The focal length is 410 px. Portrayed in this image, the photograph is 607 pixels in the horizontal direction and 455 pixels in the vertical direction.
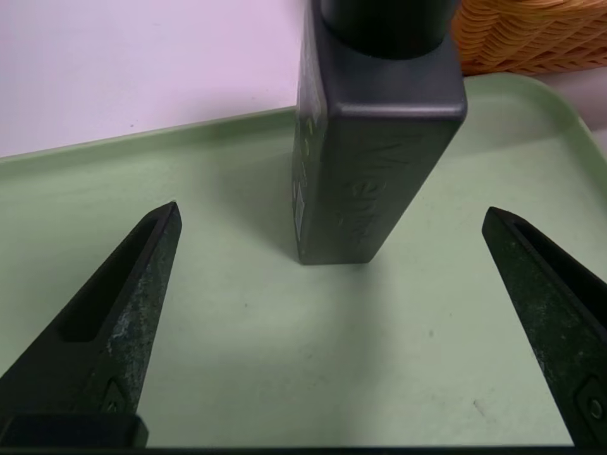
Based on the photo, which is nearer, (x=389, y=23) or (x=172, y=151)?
(x=389, y=23)

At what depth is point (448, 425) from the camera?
0.517ft

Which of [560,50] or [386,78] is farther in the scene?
[560,50]

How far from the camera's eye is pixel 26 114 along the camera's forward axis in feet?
0.693

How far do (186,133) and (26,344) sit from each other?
11.5 cm

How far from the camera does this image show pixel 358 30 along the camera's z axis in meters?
0.091

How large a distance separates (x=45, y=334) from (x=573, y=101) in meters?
0.282

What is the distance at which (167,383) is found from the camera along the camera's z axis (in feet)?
0.517

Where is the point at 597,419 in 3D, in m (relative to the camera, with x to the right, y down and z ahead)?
(0.055, 0.036, 0.076)

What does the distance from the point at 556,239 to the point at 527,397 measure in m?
0.078

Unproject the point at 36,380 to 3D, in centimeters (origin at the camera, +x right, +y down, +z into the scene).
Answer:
(-4.4, 2.5, 6.6)

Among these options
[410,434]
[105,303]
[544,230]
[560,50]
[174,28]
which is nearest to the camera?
[105,303]

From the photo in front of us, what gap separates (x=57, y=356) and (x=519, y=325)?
17.4 cm

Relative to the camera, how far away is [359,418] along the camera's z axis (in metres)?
0.157

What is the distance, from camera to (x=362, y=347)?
0.168 m

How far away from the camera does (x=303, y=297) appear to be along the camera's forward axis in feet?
0.578

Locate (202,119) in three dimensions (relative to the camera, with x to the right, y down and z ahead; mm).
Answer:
(-54, -58, 217)

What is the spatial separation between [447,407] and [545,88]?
0.583 feet

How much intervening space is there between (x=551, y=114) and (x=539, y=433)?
16.4 cm

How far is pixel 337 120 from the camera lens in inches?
3.64

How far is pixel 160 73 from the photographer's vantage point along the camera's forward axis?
9.04 inches

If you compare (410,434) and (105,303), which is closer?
(105,303)

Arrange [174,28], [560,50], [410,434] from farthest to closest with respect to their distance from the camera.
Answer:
[174,28] > [560,50] > [410,434]
